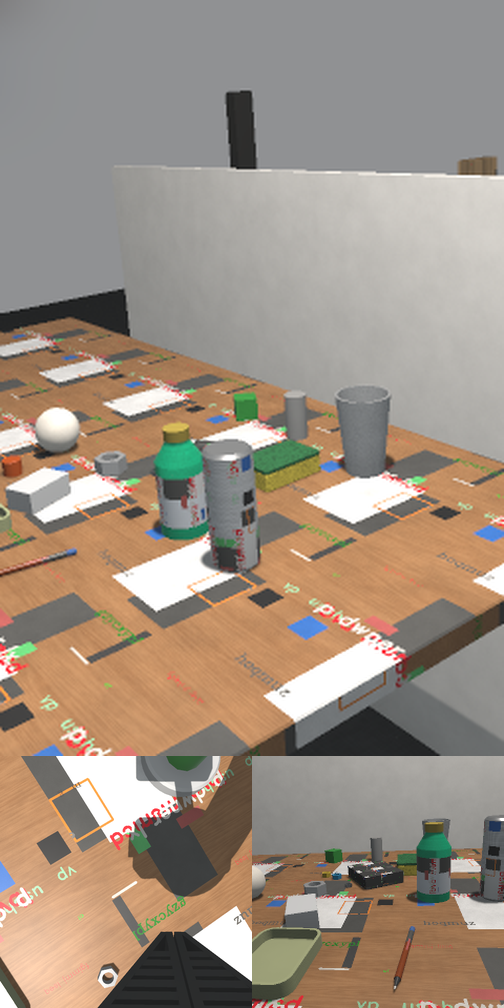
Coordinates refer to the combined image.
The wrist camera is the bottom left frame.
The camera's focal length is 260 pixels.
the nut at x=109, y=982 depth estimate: 28.7 cm.
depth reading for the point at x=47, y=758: 28.4 cm.
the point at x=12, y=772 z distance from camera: 27.9 cm.
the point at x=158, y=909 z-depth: 30.2 cm.
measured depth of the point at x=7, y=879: 27.8 cm.
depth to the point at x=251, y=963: 31.9 cm.
